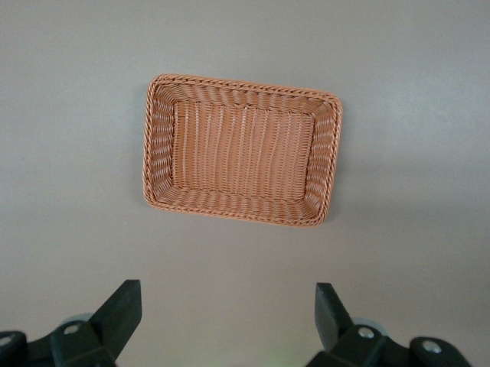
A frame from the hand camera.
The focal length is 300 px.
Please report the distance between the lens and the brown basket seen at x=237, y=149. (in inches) 23
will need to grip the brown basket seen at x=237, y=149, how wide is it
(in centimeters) 24
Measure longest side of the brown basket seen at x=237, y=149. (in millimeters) 343
